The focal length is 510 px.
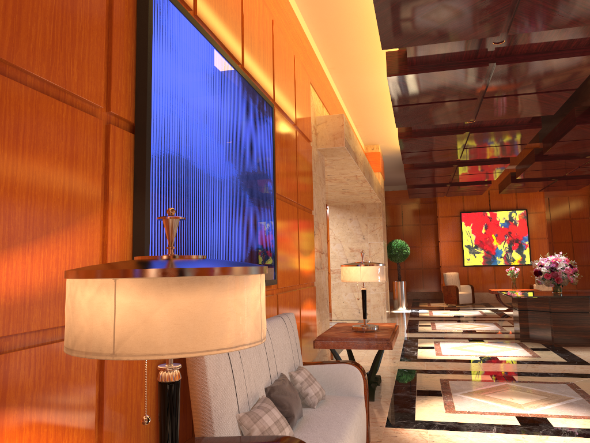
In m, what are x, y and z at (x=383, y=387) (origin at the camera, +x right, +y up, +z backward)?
(0.92, -1.93, -5.31)

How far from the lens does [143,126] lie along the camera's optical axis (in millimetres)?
2170

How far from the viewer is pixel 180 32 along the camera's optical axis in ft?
8.37

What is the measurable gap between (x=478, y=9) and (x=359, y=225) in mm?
8540

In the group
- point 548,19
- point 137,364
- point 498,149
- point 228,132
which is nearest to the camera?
point 137,364

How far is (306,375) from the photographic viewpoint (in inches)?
128

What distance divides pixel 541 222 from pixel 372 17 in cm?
1213

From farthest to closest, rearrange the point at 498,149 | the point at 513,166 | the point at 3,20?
the point at 513,166 → the point at 498,149 → the point at 3,20

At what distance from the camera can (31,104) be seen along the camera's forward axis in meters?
1.60

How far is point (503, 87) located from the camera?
5958mm

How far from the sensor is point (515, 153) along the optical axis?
378 inches

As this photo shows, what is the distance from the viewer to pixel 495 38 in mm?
4864

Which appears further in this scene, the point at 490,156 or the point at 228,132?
the point at 490,156

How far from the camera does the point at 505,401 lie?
15.3 ft

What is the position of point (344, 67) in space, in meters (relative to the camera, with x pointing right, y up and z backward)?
(0.74, 1.98, -7.60)

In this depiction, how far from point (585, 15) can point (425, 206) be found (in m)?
14.8

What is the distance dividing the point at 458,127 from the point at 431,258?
11236 mm

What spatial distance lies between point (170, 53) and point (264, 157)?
4.97 ft

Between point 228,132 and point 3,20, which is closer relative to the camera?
point 3,20

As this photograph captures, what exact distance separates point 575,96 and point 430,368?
5928 mm

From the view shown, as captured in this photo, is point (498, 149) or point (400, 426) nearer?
point (400, 426)

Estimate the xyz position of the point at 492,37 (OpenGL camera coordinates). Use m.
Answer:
(1.87, 1.55, -4.84)

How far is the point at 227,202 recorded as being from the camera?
121 inches
